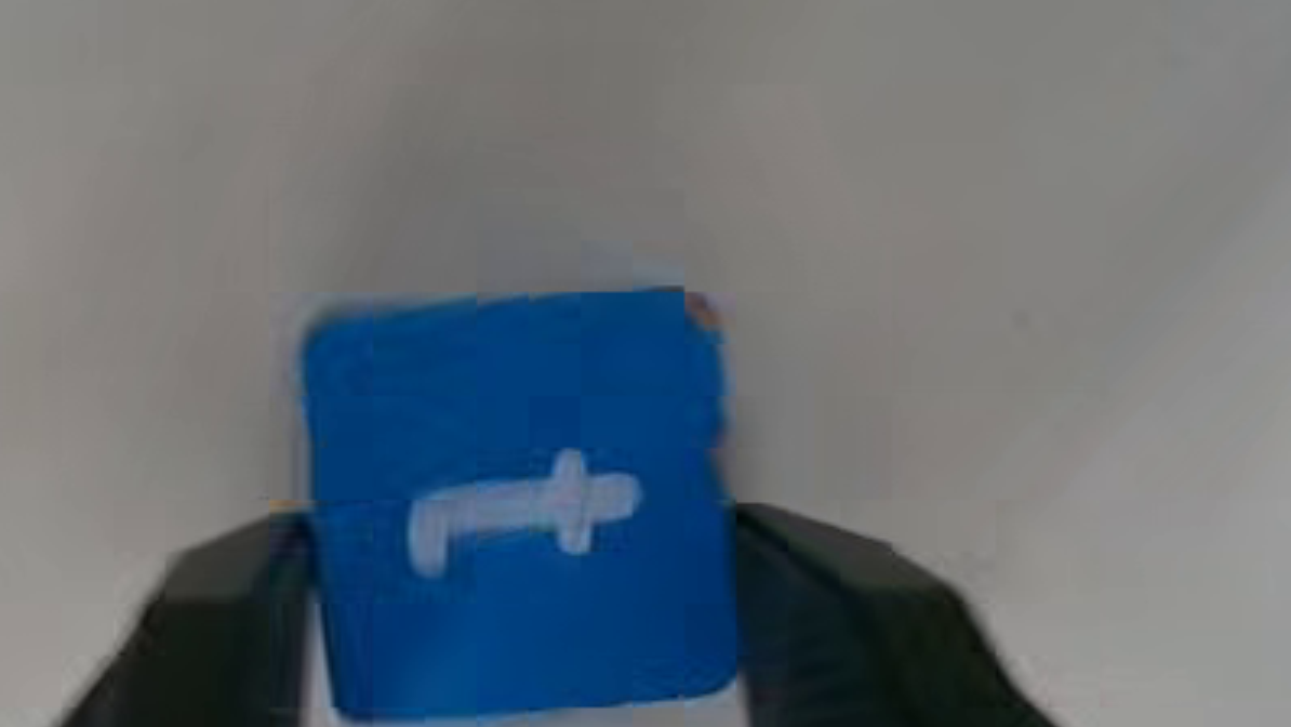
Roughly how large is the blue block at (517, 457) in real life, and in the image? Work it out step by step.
Physical size ~ 3.0 cm
Opposite edges: (508, 302), (534, 707)
Size in the image = sqrt((534 - 508)**2 + (707 - 302)**2) = 406 px
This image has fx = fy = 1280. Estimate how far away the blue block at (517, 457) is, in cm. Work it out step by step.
Distance = focal length * physical size / size in the image = 1280 * 3.0 / 406 = 9.5 cm
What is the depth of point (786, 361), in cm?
10.9
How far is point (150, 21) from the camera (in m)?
0.105
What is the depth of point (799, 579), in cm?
8.4
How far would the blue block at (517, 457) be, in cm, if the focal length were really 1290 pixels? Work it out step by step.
Distance = focal length * physical size / size in the image = 1290 * 3.0 / 406 = 9.5 cm
